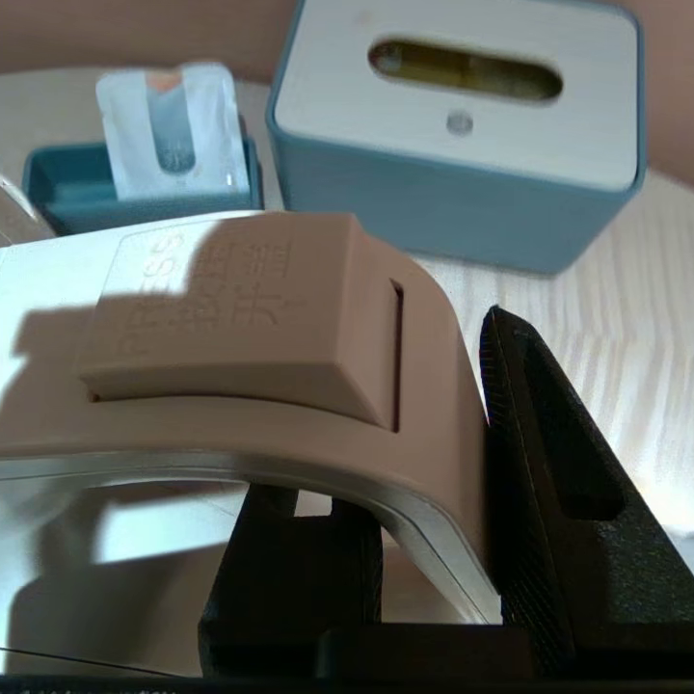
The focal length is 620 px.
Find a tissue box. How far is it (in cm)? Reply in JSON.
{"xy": [456, 104], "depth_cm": 27.5}
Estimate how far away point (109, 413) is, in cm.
7.4
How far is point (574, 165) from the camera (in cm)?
26.7
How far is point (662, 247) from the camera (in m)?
0.364
